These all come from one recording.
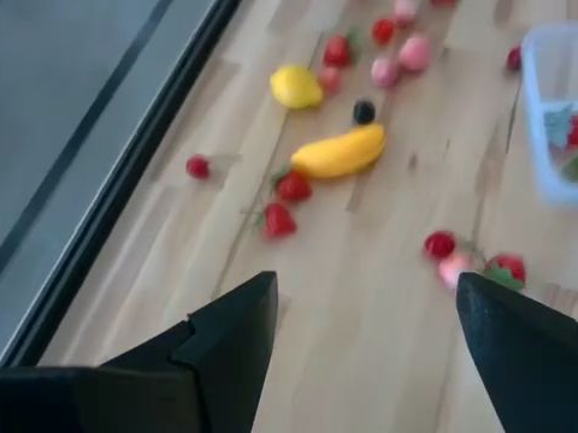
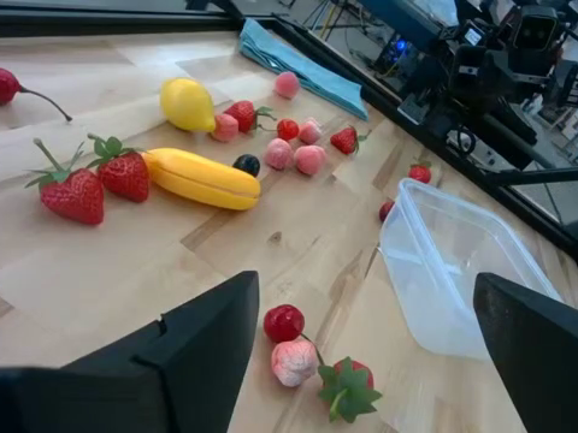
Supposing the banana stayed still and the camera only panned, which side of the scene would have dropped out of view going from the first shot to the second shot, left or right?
Left.

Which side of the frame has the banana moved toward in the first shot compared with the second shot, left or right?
Right.

